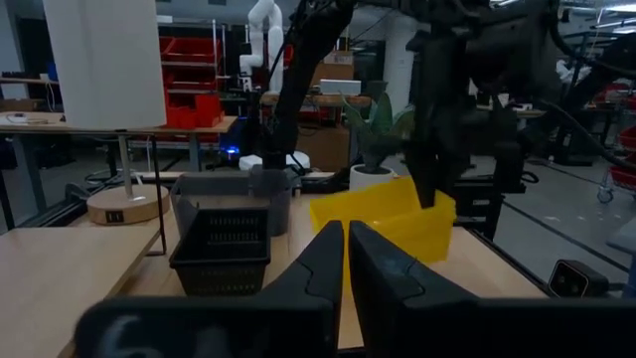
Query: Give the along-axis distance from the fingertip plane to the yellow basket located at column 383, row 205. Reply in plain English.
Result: Along the tool axis, the yellow basket located at column 383, row 205 sits beyond the tool tip by 33.3 centimeters.
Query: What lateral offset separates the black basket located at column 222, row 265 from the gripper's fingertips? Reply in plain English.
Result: The side offset from the fingertips to the black basket located at column 222, row 265 works out to 12.5 centimeters left.
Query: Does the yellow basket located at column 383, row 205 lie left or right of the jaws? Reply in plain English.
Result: Relative to my fingers, the yellow basket located at column 383, row 205 is on my right.
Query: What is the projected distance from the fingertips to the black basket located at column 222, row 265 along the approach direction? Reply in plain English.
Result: The gripper's remaining advance to be level with the black basket located at column 222, row 265 is 21.9 centimeters.
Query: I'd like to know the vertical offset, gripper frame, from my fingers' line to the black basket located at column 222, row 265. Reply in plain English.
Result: The TCP, moving up or down in the tool frame to center on the black basket located at column 222, row 265, needs to go 16.1 centimeters down.
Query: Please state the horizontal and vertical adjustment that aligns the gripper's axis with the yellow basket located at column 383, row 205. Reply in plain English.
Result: To center the yellow basket located at column 383, row 205 on the tool axis, the gripper moves 7.9 centimeters right and 13.6 centimeters down.
